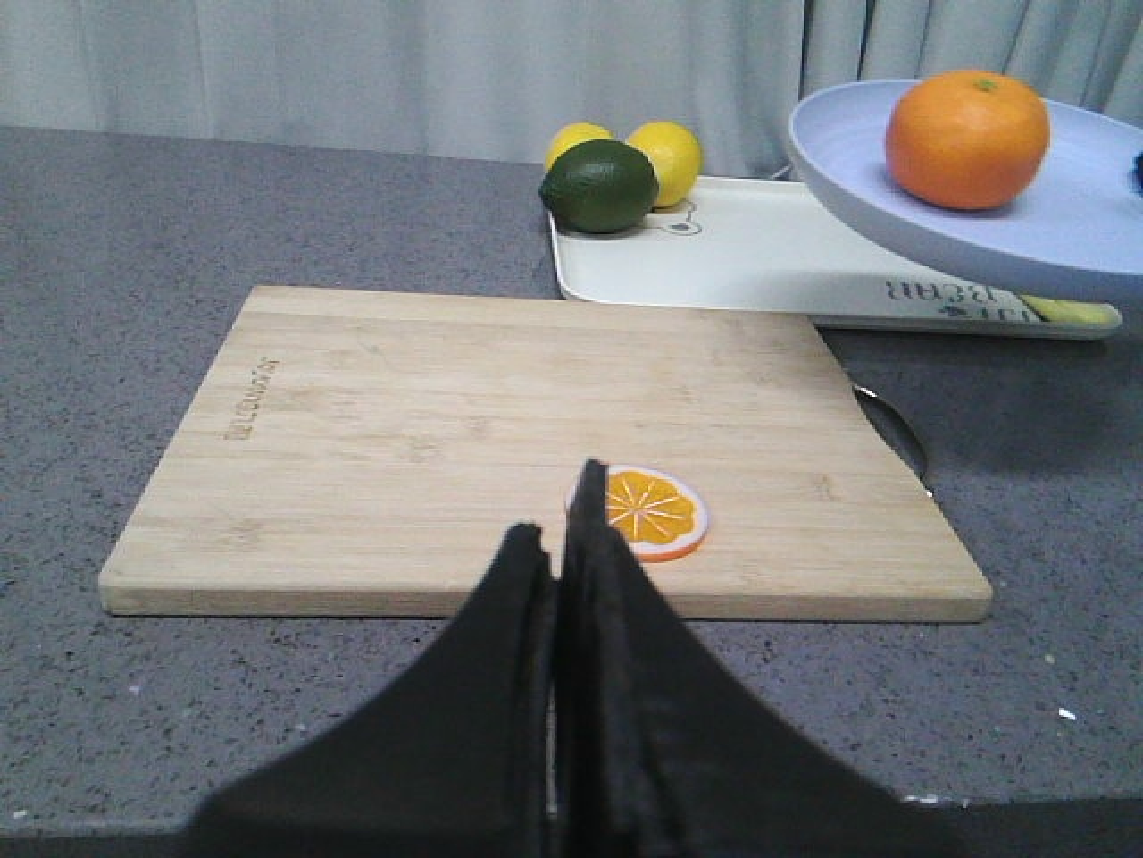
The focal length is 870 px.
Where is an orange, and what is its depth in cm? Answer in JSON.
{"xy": [970, 133], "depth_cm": 41.0}
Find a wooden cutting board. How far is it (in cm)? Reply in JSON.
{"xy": [367, 437], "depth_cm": 38.8}
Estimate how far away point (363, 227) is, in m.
0.638
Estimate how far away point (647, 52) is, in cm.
76.6
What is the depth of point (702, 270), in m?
0.619
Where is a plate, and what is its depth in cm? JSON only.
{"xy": [1065, 240], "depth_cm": 41.6}
